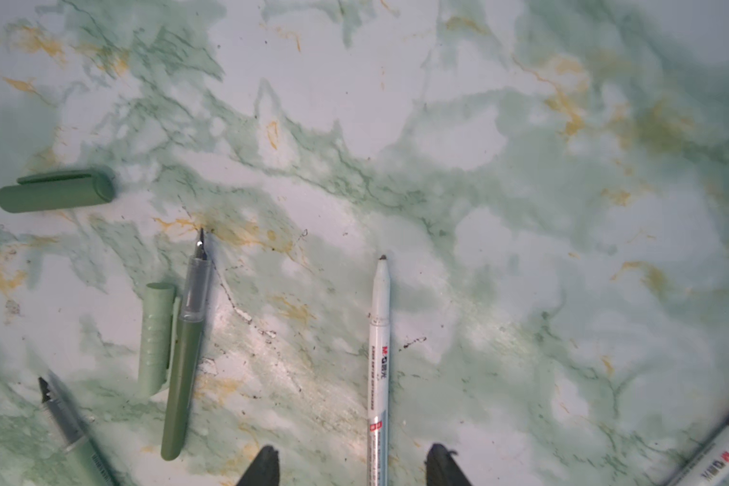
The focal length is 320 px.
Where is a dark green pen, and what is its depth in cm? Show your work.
Pixel: (191, 318)
Edges: (167, 460), (204, 240)
Apparent span = sqrt((204 - 167)^2 + (460 - 240)^2) = 223 px
Real span: about 11.7 cm
Depth = focal length * real span / apparent span = 320 * 11.7 / 223 = 16.8 cm
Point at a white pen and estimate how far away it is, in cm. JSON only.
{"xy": [380, 328], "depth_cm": 15.2}
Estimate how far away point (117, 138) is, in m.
0.163
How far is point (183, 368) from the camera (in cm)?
16.8
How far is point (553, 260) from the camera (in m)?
0.147
